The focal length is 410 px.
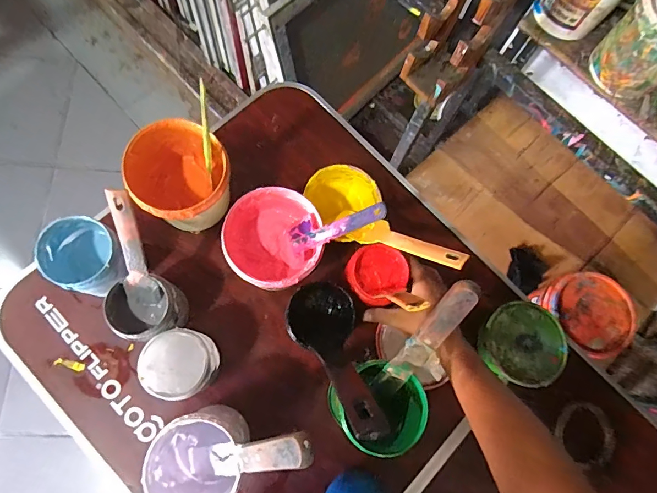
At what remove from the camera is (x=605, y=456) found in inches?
22.31

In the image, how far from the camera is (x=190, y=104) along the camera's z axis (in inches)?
54.66

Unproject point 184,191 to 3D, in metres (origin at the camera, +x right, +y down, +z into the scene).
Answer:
(-0.226, -0.087, 0.637)

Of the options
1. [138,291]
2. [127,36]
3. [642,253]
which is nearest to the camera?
[138,291]

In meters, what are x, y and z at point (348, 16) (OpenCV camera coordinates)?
(0.050, -0.592, 1.046)

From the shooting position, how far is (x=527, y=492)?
326 mm

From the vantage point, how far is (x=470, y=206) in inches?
49.17

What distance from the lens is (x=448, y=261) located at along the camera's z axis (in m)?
0.473

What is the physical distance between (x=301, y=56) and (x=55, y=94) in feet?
2.798

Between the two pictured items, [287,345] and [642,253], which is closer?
[287,345]

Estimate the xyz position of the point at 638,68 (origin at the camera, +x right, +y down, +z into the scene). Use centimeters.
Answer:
(44.6, -25.7, 58.6)

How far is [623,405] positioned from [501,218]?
693 mm

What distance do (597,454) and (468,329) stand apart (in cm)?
23.4

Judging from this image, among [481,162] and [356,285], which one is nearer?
[356,285]

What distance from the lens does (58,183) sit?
4.349ft

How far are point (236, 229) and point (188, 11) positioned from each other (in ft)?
3.639

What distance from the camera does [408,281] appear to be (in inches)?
21.39

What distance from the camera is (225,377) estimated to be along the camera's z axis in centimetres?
57.1

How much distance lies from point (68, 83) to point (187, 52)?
403 mm

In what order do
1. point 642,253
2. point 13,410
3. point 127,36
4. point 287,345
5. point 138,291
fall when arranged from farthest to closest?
point 127,36
point 642,253
point 13,410
point 287,345
point 138,291

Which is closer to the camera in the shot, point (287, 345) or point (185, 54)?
point (287, 345)

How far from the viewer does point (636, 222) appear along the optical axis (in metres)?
1.248

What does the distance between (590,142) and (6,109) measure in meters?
1.559
